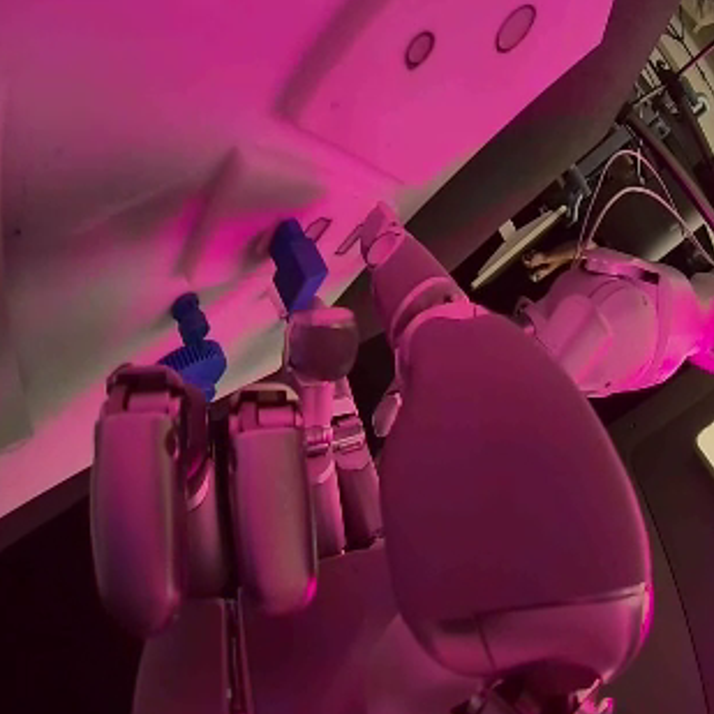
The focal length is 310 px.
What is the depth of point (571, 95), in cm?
21.2
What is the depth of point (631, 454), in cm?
207.5
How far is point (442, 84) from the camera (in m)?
0.10
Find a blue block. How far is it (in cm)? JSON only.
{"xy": [299, 266], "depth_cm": 11.2}
